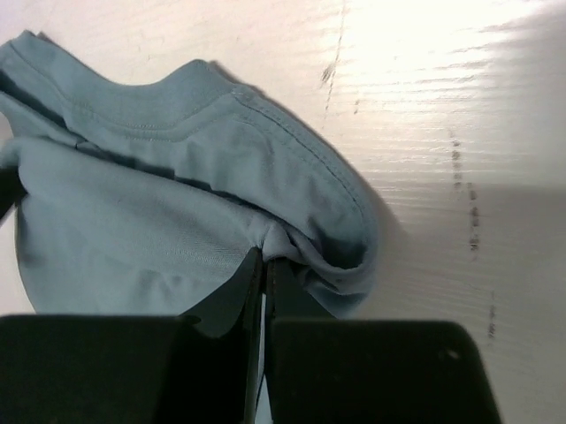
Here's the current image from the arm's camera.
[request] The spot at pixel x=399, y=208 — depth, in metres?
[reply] The spot at pixel x=399, y=208 sits about 0.116 m away.
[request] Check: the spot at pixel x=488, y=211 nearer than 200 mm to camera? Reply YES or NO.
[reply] YES
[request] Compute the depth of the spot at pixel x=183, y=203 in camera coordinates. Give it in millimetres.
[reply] It's about 166 mm away.
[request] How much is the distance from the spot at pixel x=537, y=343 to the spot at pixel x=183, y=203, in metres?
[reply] Somewhere around 0.147 m.
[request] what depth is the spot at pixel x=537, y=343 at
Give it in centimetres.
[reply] Around 10.6 cm.
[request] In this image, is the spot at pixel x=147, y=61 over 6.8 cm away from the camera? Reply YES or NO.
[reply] YES
